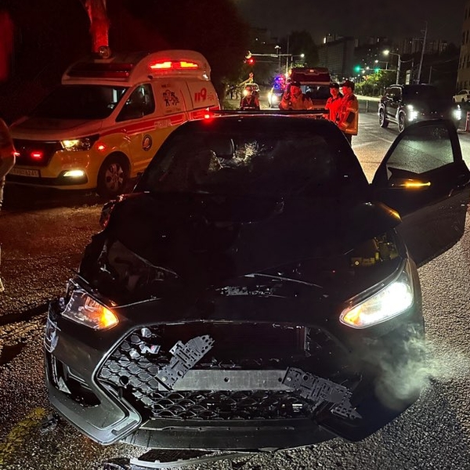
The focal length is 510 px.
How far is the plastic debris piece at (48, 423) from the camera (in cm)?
278.9
